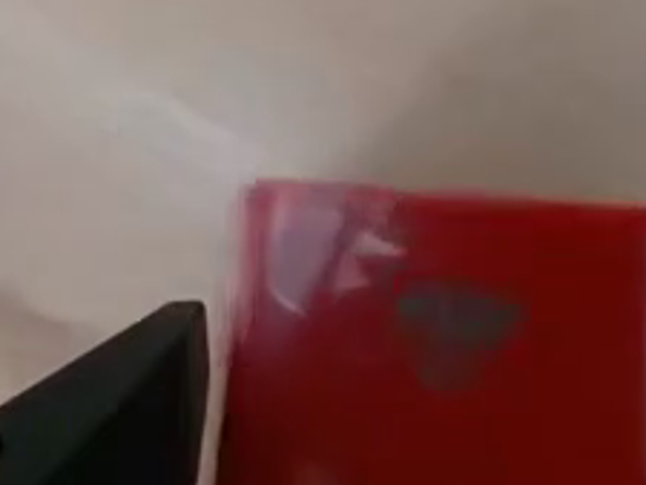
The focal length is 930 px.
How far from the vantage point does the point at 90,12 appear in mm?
126

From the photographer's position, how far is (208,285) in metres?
0.12

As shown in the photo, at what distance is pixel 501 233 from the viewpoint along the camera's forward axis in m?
0.09

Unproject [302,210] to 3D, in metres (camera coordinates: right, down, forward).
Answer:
(-0.002, -0.003, 0.090)

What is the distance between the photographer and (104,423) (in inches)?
3.04

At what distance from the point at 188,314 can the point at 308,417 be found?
0.02m

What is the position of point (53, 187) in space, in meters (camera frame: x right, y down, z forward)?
(-0.036, -0.007, 0.125)

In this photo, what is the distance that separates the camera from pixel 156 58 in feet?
0.41

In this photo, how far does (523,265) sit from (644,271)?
0.037ft

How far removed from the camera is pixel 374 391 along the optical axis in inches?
3.47

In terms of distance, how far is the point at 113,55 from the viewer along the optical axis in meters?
0.12

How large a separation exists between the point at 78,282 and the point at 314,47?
44 mm

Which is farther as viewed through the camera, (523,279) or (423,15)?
(423,15)

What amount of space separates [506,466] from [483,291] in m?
0.02

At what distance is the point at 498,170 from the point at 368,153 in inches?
0.64

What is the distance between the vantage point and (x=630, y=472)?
86 mm

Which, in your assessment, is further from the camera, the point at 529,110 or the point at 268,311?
the point at 529,110

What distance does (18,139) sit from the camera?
0.13m

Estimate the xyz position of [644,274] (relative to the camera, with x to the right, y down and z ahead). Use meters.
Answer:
(0.030, 0.003, 0.086)

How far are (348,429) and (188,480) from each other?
0.069 ft

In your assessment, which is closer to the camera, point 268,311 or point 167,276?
point 268,311
